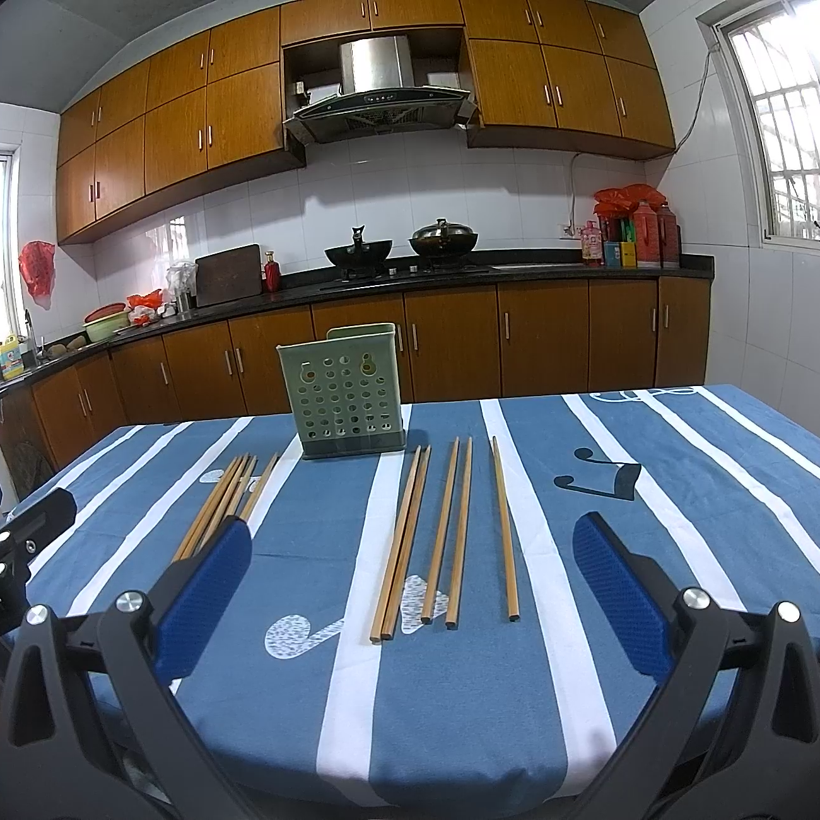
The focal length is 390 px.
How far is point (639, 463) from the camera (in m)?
0.374
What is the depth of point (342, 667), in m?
0.197
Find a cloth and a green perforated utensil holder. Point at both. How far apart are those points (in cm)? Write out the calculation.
Cloth: pixel (491, 716), depth ≈ 15.9 cm
Green perforated utensil holder: pixel (340, 380), depth ≈ 42.5 cm
Gap across the image ≈ 23.5 cm
Depth gap = 42.5 - 15.9 = 26.6 cm
Total distance = sqrt(gap across the image^2 + depth gap^2) = sqrt(23.5^2 + 26.6^2) = 35.5 cm
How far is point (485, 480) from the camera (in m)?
0.382
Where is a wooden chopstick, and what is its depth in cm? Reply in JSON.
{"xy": [452, 468], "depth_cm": 40.4}
